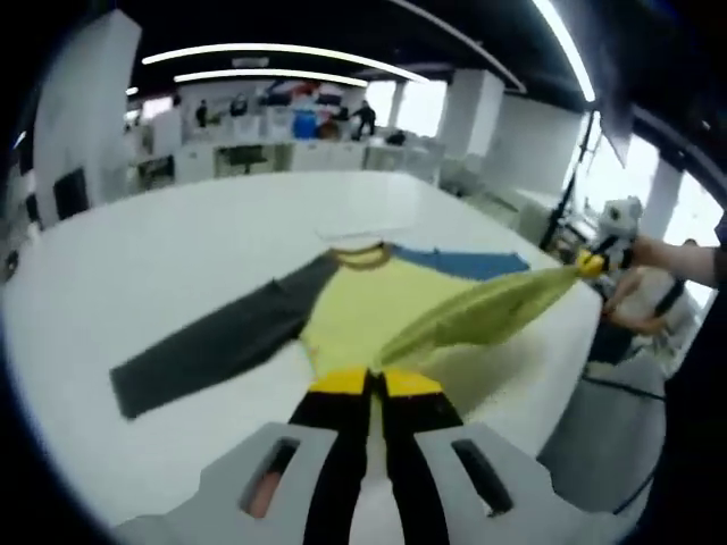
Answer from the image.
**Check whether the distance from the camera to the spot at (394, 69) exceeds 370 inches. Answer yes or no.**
no

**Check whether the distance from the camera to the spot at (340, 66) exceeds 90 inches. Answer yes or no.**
yes

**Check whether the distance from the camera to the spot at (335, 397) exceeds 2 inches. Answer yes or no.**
yes

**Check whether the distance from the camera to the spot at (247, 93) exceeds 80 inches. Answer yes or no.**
yes

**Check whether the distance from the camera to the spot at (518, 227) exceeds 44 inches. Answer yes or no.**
yes

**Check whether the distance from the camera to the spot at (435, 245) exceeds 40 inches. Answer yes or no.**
no

